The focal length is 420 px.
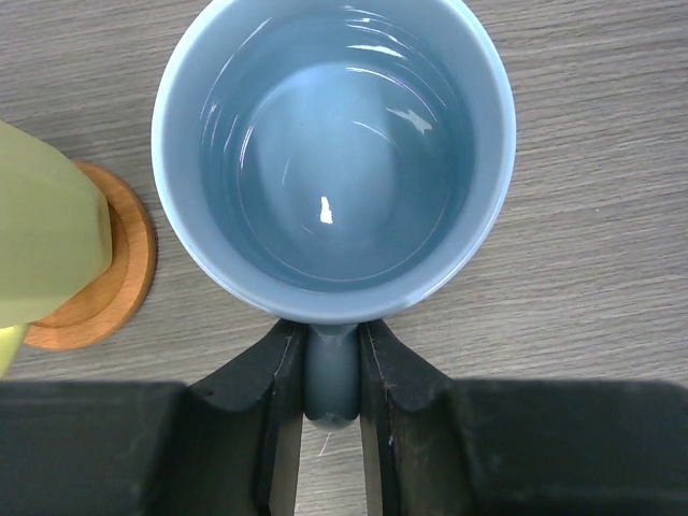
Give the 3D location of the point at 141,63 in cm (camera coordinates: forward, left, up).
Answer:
(20.7, 9.8, 9.9)

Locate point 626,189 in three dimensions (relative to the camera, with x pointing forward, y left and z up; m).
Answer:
(0.202, -0.139, 0.035)

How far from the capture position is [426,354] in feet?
0.660

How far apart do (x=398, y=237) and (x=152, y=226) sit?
0.422ft

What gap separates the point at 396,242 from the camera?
0.136 metres

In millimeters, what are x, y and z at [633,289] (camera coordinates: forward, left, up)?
(201, -142, -13)

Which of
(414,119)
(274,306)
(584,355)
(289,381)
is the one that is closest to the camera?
(289,381)

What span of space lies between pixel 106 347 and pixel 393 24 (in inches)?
7.41

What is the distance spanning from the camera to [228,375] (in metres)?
0.082

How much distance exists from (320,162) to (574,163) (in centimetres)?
13.7

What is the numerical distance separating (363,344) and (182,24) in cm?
19.2

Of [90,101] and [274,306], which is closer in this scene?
[274,306]

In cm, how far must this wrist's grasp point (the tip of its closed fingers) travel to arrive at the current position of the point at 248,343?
7.0

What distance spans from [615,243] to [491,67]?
0.469ft

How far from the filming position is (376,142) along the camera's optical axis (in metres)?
0.137

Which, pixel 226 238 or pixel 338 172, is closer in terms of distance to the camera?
pixel 226 238

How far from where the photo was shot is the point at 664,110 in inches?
8.01

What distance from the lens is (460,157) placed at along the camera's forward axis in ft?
0.399

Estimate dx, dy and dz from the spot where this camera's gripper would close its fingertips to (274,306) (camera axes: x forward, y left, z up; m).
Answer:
(-0.045, 0.014, 0.007)

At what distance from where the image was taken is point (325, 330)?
0.116 m

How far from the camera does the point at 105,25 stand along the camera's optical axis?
0.208 metres

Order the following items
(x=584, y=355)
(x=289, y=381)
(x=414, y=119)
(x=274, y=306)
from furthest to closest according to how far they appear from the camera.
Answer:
(x=584, y=355), (x=414, y=119), (x=274, y=306), (x=289, y=381)

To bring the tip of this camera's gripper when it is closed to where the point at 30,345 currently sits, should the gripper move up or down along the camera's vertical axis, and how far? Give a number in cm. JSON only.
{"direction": "down", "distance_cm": 2.3}

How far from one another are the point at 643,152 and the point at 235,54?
19.6cm

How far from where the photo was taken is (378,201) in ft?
0.455

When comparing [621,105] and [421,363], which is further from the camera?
[621,105]

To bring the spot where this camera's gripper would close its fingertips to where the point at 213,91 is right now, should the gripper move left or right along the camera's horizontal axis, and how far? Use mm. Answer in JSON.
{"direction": "left", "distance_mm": 33}
